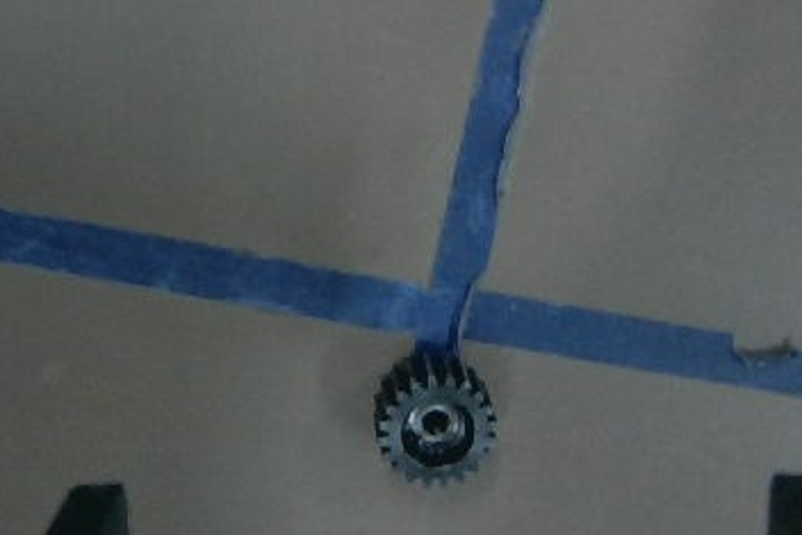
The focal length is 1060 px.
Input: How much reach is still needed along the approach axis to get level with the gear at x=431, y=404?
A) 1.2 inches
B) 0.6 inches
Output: A
